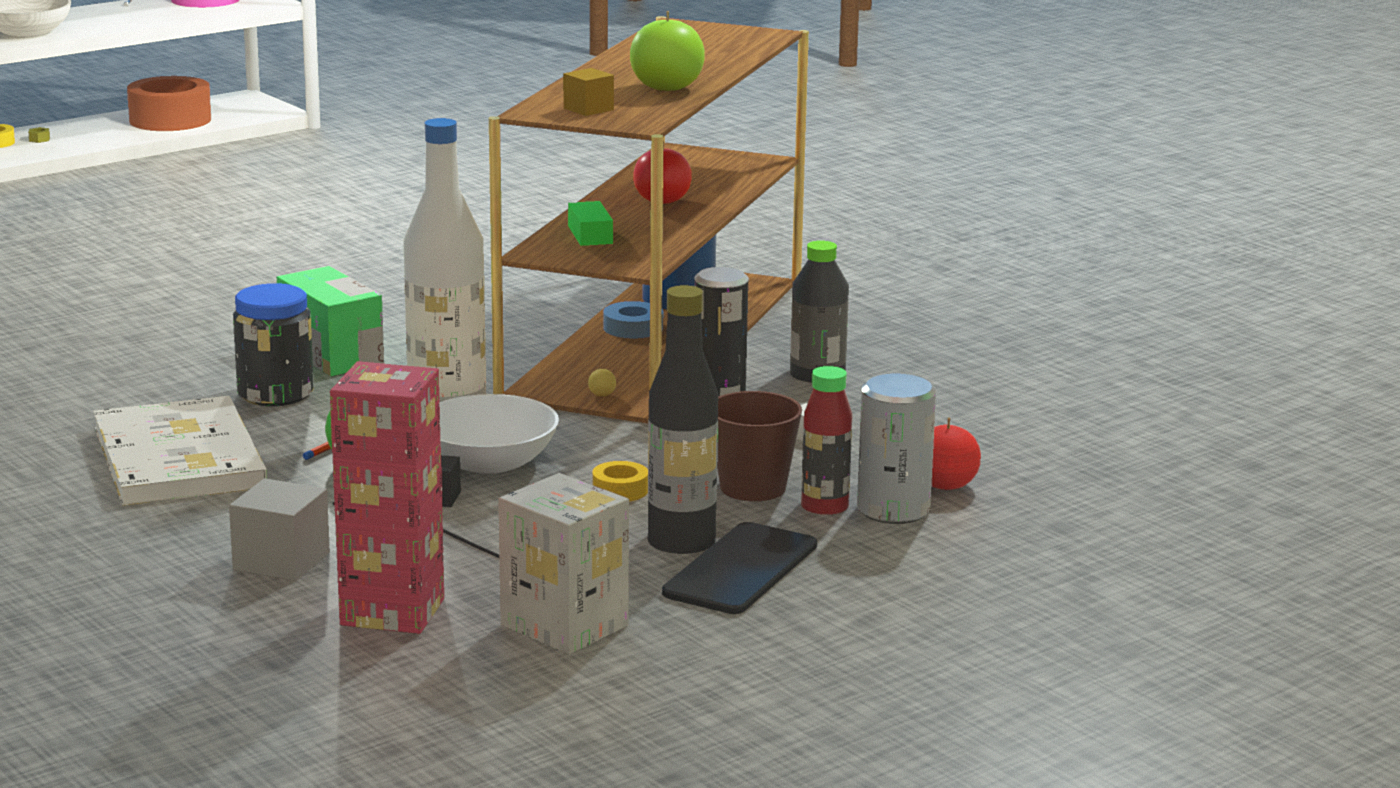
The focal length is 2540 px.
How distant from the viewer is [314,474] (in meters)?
2.355

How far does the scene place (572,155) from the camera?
3.351 meters

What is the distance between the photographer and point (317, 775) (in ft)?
6.051

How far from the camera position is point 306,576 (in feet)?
7.063

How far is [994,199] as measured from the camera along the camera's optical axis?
319.4cm

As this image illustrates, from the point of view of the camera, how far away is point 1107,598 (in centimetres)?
213.6

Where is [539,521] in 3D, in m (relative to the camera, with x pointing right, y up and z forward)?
(-0.127, -0.101, 2.006)

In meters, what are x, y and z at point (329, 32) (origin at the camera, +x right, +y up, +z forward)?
(-0.580, 0.566, 3.972)

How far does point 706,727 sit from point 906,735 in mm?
151

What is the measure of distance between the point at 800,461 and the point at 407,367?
0.496 m

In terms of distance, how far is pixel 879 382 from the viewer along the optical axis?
225.8cm

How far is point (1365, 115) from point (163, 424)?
6.304ft

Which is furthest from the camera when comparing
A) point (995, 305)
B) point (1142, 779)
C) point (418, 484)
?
point (995, 305)

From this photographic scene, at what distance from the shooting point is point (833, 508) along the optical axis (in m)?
2.286

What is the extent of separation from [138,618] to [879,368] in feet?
2.883

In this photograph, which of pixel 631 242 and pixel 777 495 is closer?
pixel 777 495

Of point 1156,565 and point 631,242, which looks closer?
point 1156,565
